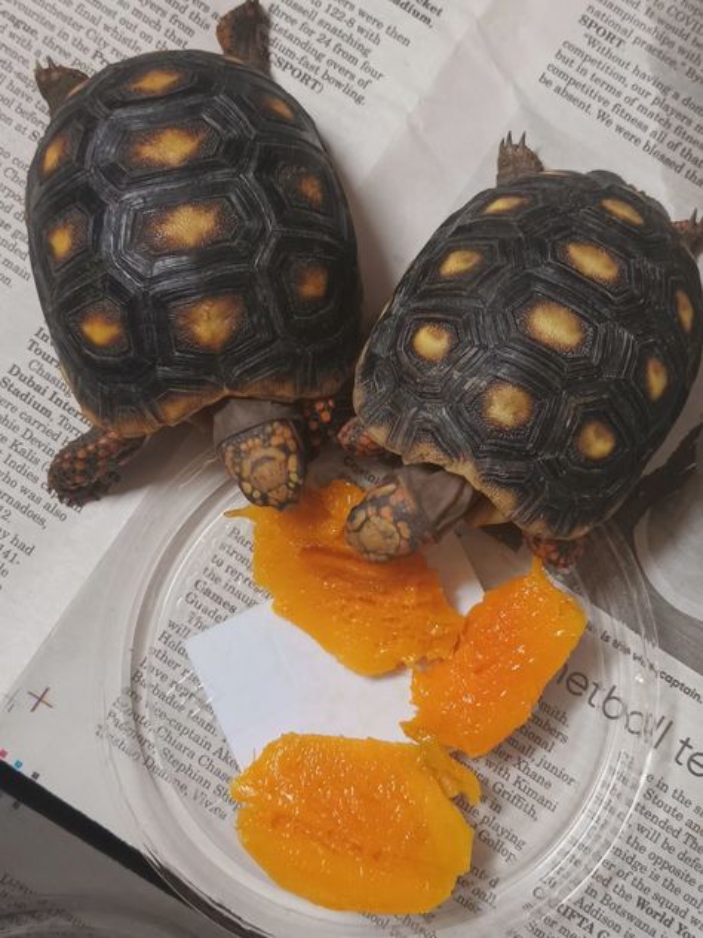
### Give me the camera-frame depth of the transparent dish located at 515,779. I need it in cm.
about 32.5 centimeters

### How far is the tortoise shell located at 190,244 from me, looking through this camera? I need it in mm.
about 291 millimeters

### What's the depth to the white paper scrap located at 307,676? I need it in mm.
about 327 millimeters

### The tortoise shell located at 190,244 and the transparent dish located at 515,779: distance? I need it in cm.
about 13.3 centimeters

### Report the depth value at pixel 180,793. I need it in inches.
about 13.0 inches

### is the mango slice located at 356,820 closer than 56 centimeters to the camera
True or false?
true

